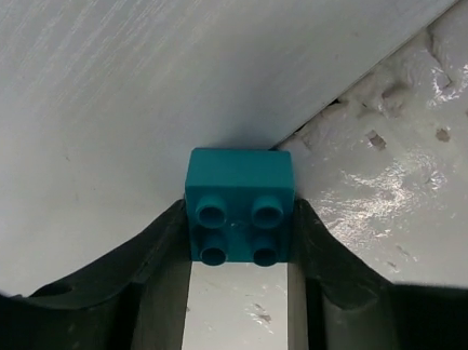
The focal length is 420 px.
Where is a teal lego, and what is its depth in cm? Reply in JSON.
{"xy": [238, 186], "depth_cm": 12.2}
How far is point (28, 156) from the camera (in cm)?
13.2
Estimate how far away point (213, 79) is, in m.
0.120
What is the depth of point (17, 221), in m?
0.149
